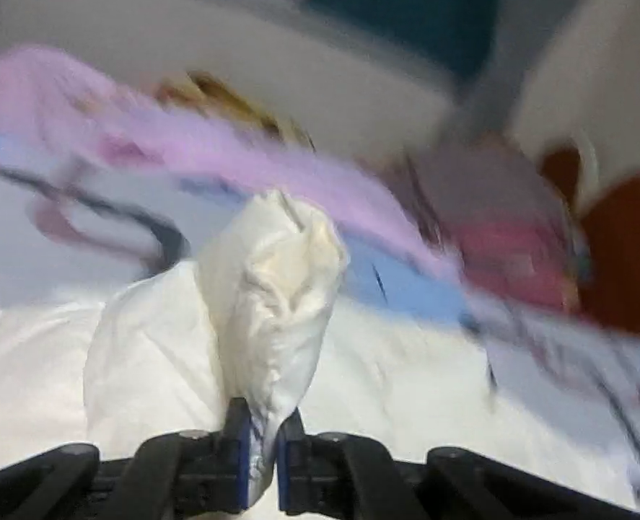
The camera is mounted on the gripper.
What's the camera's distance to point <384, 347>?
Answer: 42.7 cm.
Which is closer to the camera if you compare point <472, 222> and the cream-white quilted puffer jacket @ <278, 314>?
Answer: The cream-white quilted puffer jacket @ <278, 314>.
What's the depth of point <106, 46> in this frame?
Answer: 158.4 cm.
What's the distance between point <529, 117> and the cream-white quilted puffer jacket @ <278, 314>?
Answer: 210.1 cm.
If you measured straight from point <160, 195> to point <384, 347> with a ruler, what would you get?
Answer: 28.8 cm.
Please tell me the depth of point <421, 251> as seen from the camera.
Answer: 81.6 cm.
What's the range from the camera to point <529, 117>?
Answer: 198.6 cm.
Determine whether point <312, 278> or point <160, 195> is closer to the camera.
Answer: Point <312, 278>.
